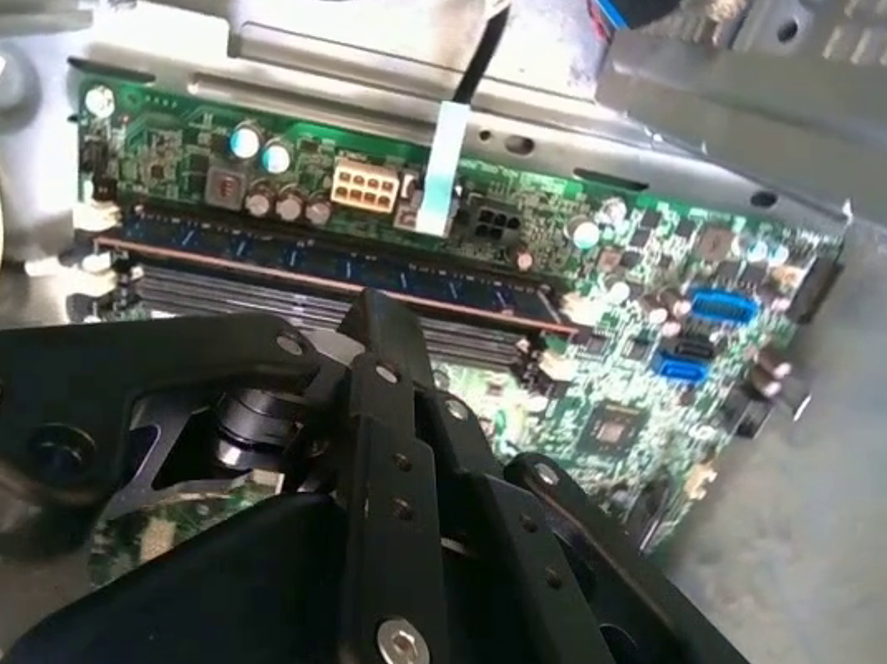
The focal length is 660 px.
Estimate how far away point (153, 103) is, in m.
0.189
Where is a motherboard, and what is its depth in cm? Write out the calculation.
Pixel: (612, 327)
Endpoints: (93, 241), (804, 404)
Size in the image = sqrt((804 - 93)^2 + (404 - 241)^2) = 729 px
Real size: about 23.7 cm
Depth = focal length * real size / size in the image = 660 * 23.7 / 729 = 21.5 cm
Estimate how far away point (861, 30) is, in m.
0.099
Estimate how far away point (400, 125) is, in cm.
20.0
